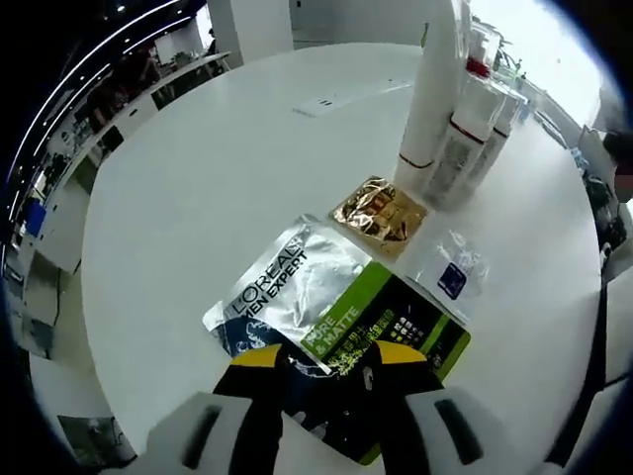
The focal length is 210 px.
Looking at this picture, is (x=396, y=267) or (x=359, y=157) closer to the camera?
(x=396, y=267)

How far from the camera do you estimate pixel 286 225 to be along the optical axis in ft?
0.553

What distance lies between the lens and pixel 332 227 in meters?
0.166

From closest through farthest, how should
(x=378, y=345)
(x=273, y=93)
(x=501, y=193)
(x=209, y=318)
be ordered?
1. (x=378, y=345)
2. (x=209, y=318)
3. (x=501, y=193)
4. (x=273, y=93)

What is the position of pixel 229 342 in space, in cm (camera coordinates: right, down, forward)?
(-6.8, 6.5, 12.6)

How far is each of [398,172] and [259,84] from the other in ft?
1.330

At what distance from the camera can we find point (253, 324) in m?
0.131

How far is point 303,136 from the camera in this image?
0.223 metres

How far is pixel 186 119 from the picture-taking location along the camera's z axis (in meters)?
0.301

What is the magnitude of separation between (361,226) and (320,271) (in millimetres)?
49

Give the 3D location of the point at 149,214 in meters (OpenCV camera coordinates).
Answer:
(-0.220, -0.046, 0.189)

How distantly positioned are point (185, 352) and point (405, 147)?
0.238 m

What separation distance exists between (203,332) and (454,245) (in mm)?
216

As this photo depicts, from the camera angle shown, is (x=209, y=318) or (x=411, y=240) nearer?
(x=209, y=318)

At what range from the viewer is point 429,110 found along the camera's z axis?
0.099 m

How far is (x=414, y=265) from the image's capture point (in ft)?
0.487

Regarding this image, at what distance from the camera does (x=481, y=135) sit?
0.293 feet

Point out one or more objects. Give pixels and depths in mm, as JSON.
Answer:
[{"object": "tall white tube", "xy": [427, 94], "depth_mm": 91}, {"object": "blue label", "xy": [451, 277], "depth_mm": 142}, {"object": "round white table", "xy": [198, 178], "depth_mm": 204}, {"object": "gold sachet", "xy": [379, 213], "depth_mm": 165}, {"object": "flat white power strip", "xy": [322, 102], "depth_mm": 265}]
